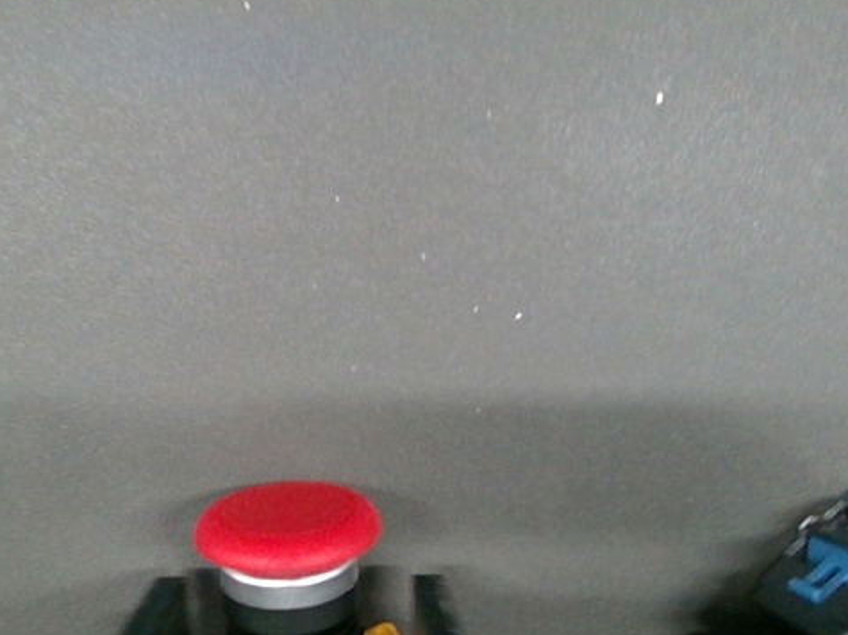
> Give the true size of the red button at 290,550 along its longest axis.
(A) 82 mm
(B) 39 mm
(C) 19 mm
B
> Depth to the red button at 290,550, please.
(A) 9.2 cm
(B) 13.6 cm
B
